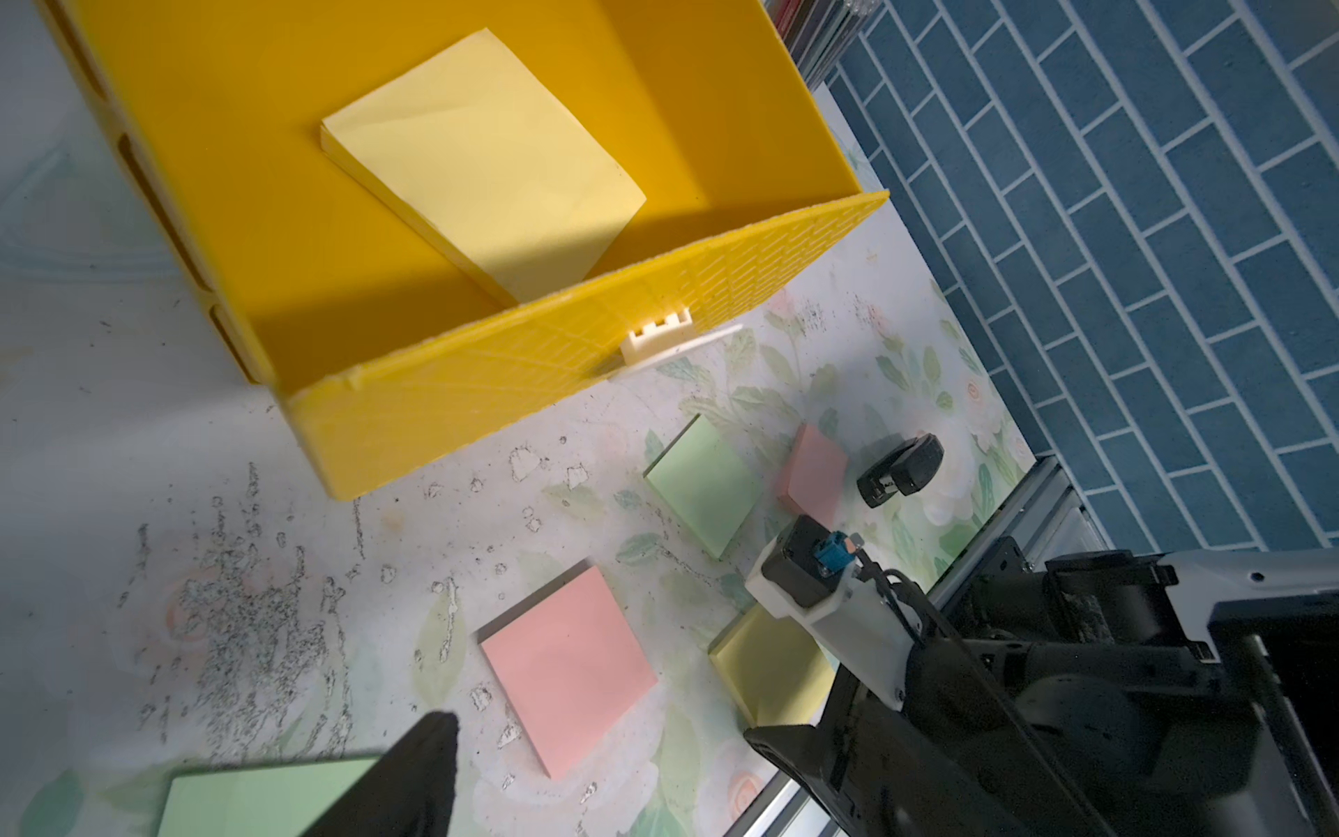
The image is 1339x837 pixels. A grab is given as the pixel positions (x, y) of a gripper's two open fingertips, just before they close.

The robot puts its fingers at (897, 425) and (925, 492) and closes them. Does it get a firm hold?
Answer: Yes

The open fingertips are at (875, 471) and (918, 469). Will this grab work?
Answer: No

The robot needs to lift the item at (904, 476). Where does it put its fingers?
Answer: [[884, 435], [911, 506]]

